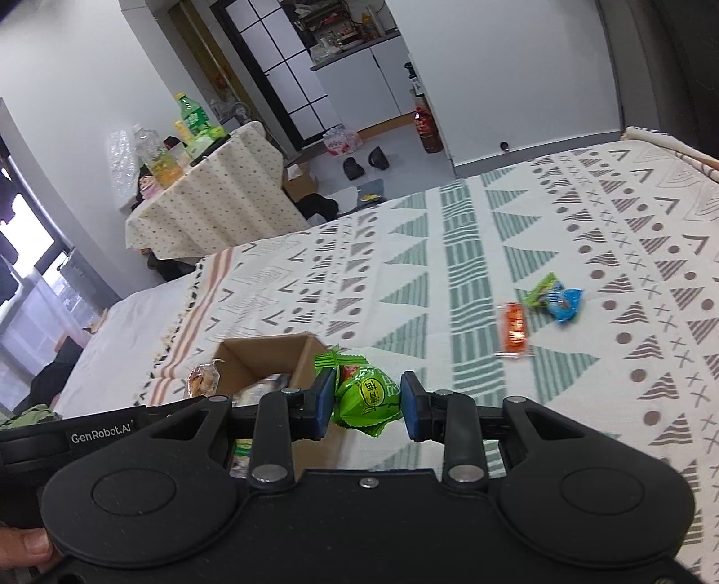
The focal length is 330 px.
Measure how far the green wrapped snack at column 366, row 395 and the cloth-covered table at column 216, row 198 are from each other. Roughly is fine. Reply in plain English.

The actual distance between the green wrapped snack at column 366, row 395 and the cloth-covered table at column 216, row 198 is close to 927mm.

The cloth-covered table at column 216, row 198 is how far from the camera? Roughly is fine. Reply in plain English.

In camera coordinates, the cloth-covered table at column 216, row 198 has a depth of 872mm.

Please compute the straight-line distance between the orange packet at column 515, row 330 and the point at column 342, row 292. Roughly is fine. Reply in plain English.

The Euclidean distance from the orange packet at column 515, row 330 to the point at column 342, row 292 measures 287mm.

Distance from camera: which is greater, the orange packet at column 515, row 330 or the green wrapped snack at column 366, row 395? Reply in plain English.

Looking at the orange packet at column 515, row 330 and the green wrapped snack at column 366, row 395, the one further back is the orange packet.

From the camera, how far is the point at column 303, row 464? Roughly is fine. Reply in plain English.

The point at column 303, row 464 is at a depth of 253mm.

